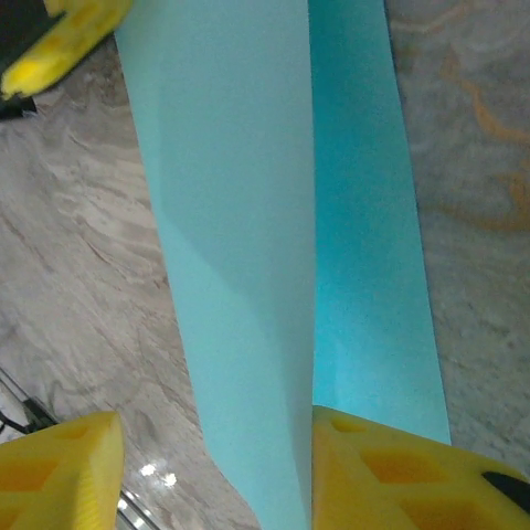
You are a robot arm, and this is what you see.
Only counting the approach direction, the paper at (236, 221) is forward of the fingertip plane by 5.7 cm.
Aiming the tool tip at the paper at (236, 221) without moving forward requires 0.9 cm right and 2.7 cm up.
